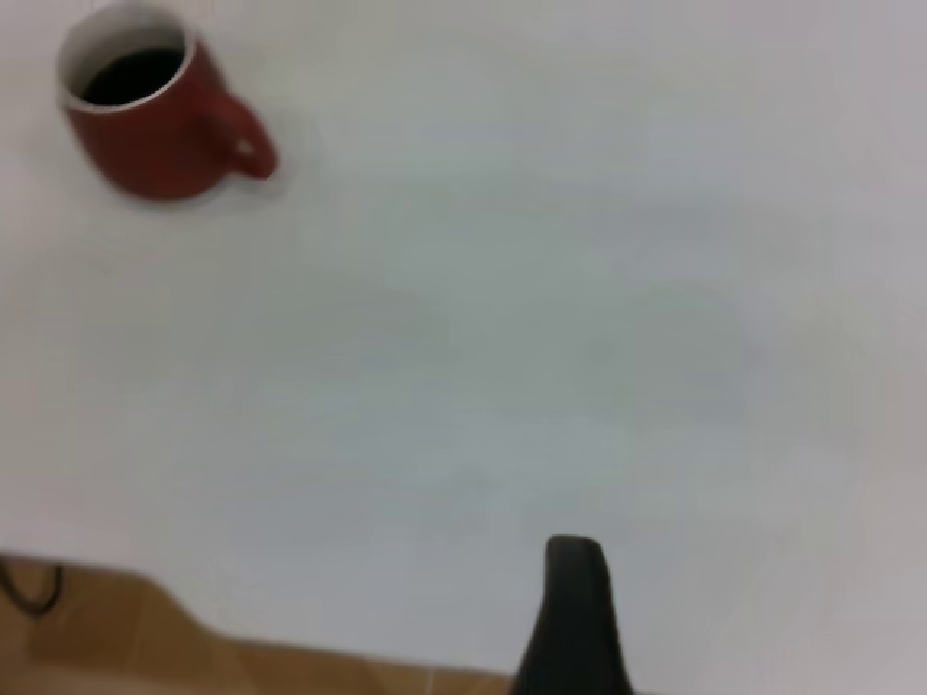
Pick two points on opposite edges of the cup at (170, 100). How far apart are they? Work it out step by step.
Real size ~ 9.3 cm
Edge pixels: (91, 158), (217, 68)
Apparent size = sqrt((217 - 91)**2 + (158 - 68)**2) = 155 px
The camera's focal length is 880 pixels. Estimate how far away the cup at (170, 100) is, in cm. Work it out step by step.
Depth = focal length * real size / apparent size = 880 * 9.3 / 155 = 52.8 cm
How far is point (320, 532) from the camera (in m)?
0.48
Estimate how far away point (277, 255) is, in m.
0.55
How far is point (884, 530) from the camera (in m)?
0.47
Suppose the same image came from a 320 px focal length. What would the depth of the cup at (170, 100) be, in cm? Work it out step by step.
Depth = focal length * real size / apparent size = 320 * 9.3 / 155 = 19.2 cm
